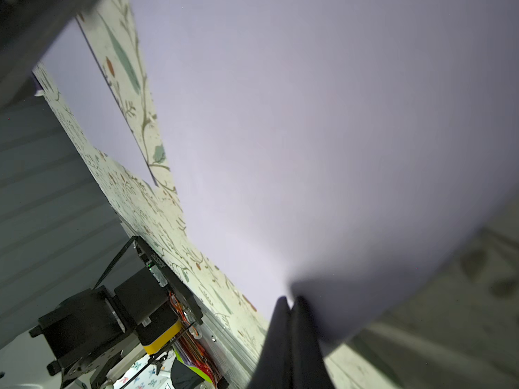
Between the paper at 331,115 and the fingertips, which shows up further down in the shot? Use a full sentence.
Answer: In the shot, the fingertips appear further down.
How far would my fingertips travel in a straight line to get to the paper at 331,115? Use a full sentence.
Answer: The gap from the gripper tips to the paper at 331,115 is around 8 cm.
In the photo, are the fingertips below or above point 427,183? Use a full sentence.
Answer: The fingertips appear below point 427,183 in the photo.
